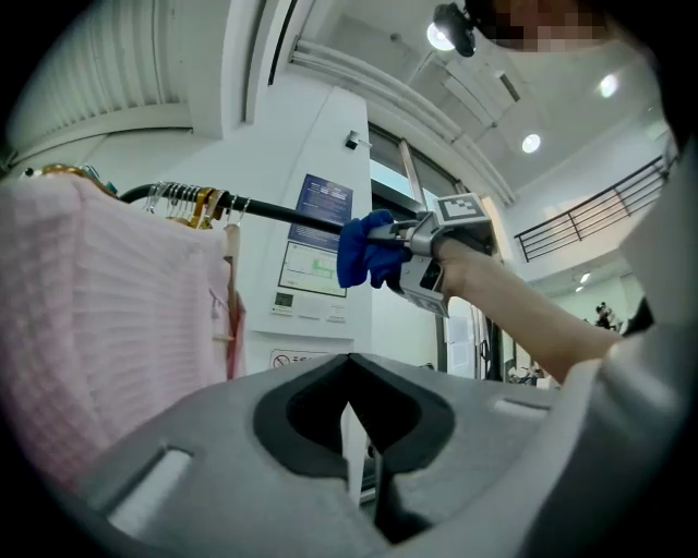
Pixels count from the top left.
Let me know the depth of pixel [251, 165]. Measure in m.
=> 0.716 meters.
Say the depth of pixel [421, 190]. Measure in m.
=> 1.874 meters.
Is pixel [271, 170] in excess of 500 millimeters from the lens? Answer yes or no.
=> Yes.
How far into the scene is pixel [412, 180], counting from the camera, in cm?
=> 197.9 centimeters.
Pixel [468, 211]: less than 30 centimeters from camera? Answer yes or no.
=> Yes.
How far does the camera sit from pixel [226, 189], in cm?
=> 62.9 centimeters.
